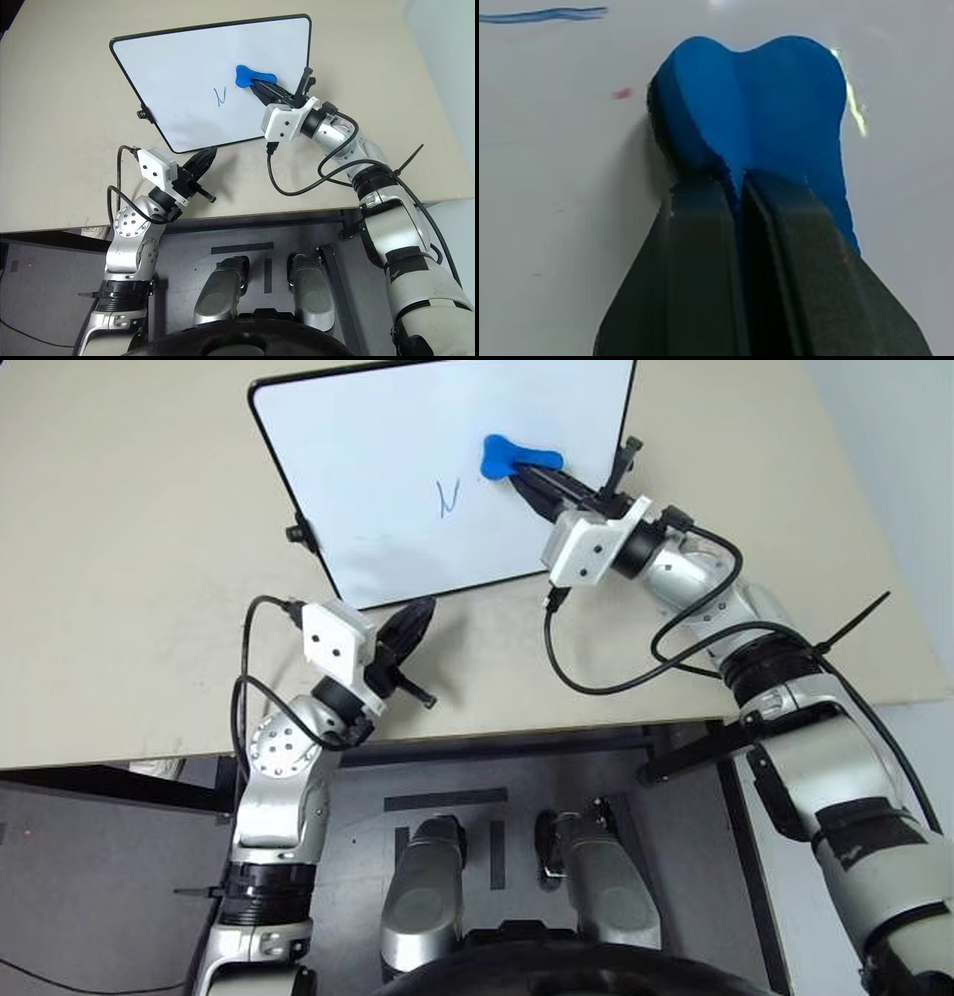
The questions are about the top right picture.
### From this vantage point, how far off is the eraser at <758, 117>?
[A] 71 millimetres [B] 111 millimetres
[B] 111 millimetres

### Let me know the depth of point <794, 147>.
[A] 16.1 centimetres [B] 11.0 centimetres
[B] 11.0 centimetres

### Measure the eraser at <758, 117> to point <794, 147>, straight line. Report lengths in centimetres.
0.8 centimetres

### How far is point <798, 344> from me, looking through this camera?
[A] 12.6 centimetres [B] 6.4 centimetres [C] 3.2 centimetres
[B] 6.4 centimetres

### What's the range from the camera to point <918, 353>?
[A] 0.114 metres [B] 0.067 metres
[B] 0.067 metres

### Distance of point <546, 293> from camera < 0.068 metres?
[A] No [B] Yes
[A] No

